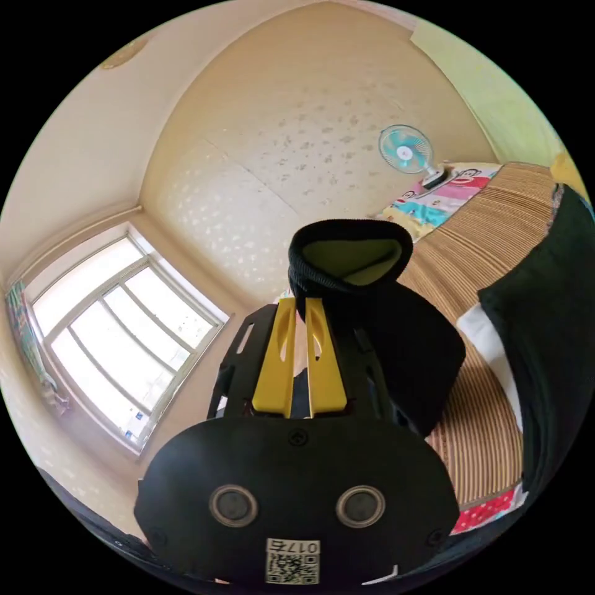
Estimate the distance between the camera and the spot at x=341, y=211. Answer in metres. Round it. About 1.3 meters.
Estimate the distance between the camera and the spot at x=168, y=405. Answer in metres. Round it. About 1.1 meters.
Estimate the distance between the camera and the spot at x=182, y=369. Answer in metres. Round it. About 1.4 meters.
